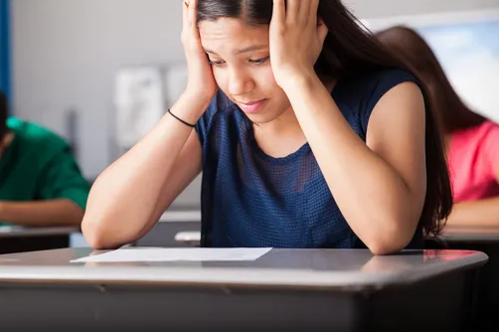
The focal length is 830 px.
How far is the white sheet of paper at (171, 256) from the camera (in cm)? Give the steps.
Opposite edges: (90, 255), (264, 254)
Actual size: about 22.0 cm
Apparent size = sqrt((264 - 90)^2 + (255 - 254)^2) = 174 px
Distance = focal length * actual size / apparent size = 830 * 22.0 / 174 = 104.9 cm
